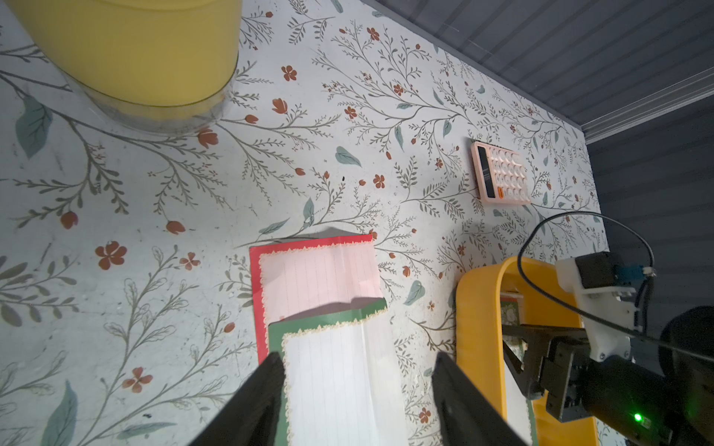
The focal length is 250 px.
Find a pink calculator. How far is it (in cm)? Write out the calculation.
Location: (499, 166)
Endpoints: (497, 147), (504, 203)
Size in the image = sqrt((504 - 497)^2 + (203 - 147)^2) = 56 px
True size ≈ 8.4 cm
Depth = focal length * true size / size in the image = 250 * 8.4 / 56 = 37.5 cm
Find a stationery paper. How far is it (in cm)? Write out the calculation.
Location: (308, 274)
Endpoints: (253, 304), (380, 289)
Size in the image = sqrt((380 - 253)^2 + (304 - 289)^2) = 128 px
True size ≈ 12.0 cm
Depth = focal length * true size / size in the image = 250 * 12.0 / 128 = 23.4 cm
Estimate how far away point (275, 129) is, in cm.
23.8
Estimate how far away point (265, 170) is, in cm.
22.6
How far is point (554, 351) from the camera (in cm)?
24.1
